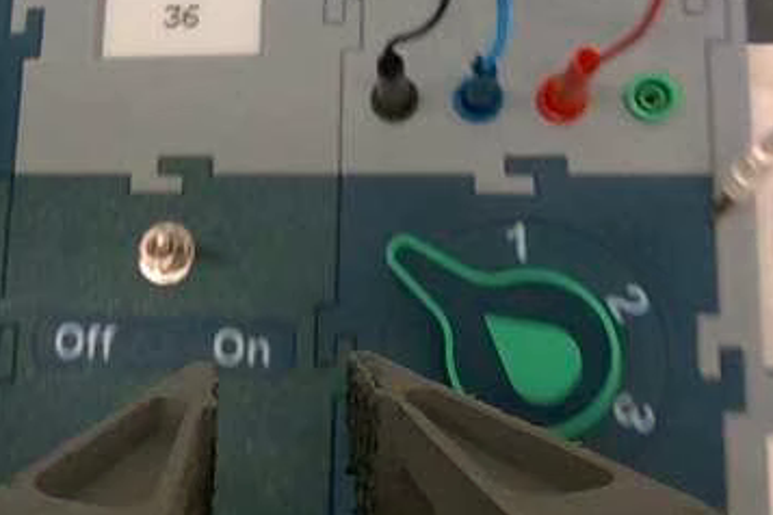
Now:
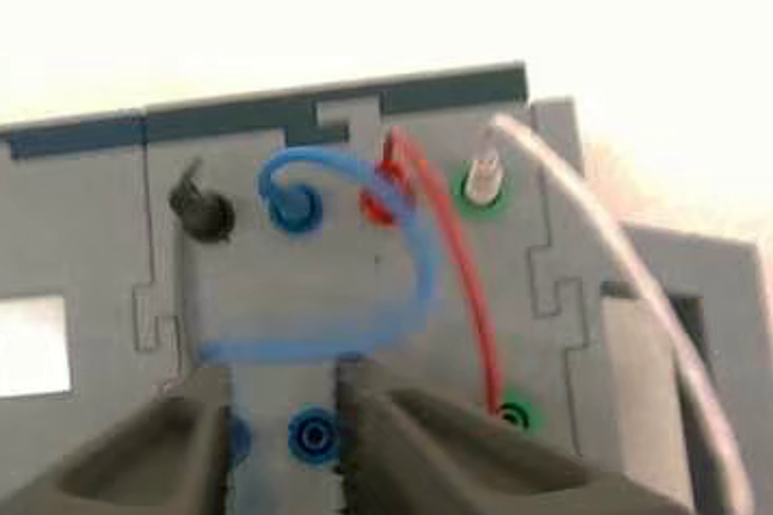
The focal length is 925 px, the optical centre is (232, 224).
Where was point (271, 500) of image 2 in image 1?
[434, 147]
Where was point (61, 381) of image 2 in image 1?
[252, 46]
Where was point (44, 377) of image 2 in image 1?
[237, 41]
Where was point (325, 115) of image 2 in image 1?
out of view
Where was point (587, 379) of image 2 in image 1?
[726, 67]
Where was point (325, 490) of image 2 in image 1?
[481, 146]
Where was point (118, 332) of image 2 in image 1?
[307, 7]
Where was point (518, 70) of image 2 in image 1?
out of view
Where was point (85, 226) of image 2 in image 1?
out of view
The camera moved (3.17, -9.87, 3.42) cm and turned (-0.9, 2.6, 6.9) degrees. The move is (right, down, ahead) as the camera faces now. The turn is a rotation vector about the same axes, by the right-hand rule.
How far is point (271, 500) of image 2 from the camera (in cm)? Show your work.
In image 1: (434, 147)
Lens distortion: small
With the camera's turn undone = (434, 147) rotated by (0.9, -2.6, -6.9) degrees = (379, 112)
Parallax in y = 112 - 500 = -388 px
Pixels from centre = 112 - 224 = -112 px
Depth = (focal length * move down - pixels from centre * move ahead) / parallax = (925 * (-9.87) - (-112) * 3.42) / (-388) = (-9129.75 - (-383.04)) / (-388) = -8746.71 / (-388) = 22.5 cm
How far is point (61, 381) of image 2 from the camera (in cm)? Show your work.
In image 1: (252, 46)
Lens distortion: small
With the camera's turn undone = (252, 46) rotated by (0.9, -2.6, -6.9) degrees = (188, 32)
Parallax in y = 32 - 381 = -349 px
Pixels from centre = 32 - 224 = -192 px
Depth = (focal length * move down - pixels from centre * move ahead) / parallax = (925 * (-9.87) - (-192) * 3.42) / (-349) = (-9129.75 - (-656.64)) / (-349) = -8473.11 / (-349) = 24.3 cm
